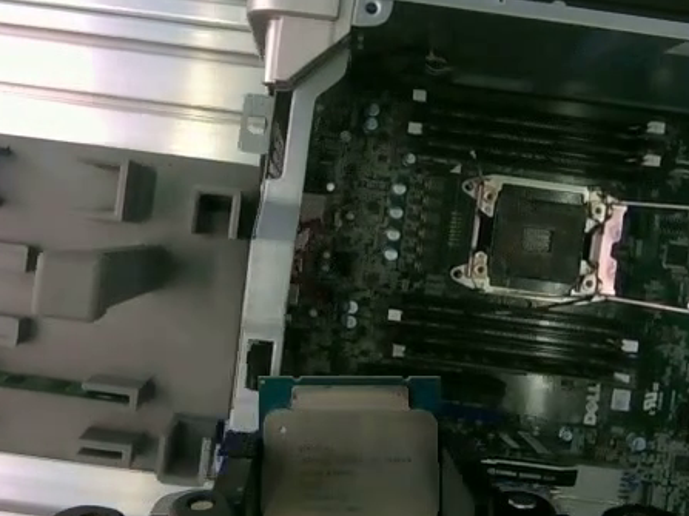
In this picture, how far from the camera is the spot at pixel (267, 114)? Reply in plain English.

The distance from the camera to the spot at pixel (267, 114) is 25.1 cm.

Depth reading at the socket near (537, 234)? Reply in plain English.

In this image, the depth of the socket near (537, 234) is roughly 39.4 cm.

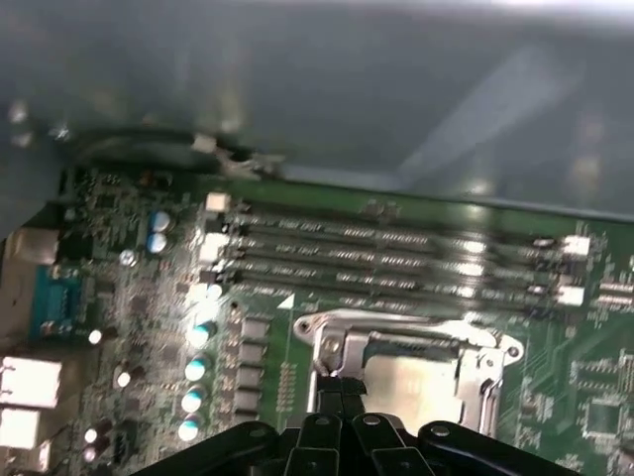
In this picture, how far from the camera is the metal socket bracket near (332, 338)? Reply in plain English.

The distance from the camera to the metal socket bracket near (332, 338) is 17.3 cm.

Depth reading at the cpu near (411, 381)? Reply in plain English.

In this image, the depth of the cpu near (411, 381) is roughly 17.0 cm.

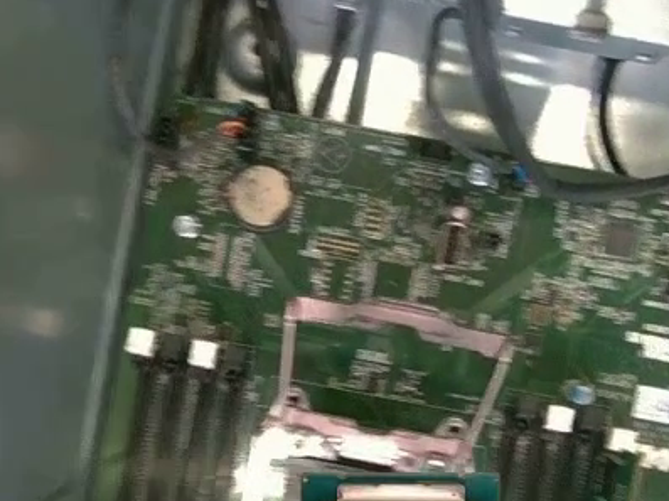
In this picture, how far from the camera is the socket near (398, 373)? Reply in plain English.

The distance from the camera to the socket near (398, 373) is 22.6 cm.

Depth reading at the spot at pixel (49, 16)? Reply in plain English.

In this image, the depth of the spot at pixel (49, 16) is roughly 16.1 cm.

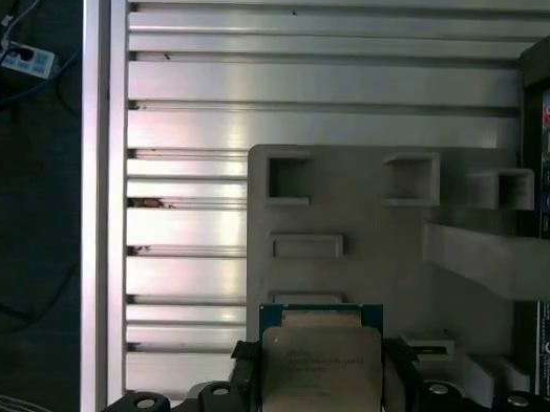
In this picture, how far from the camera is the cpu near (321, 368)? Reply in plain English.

The distance from the camera to the cpu near (321, 368) is 14.2 cm.

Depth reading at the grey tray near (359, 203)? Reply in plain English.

In this image, the depth of the grey tray near (359, 203) is roughly 32.9 cm.

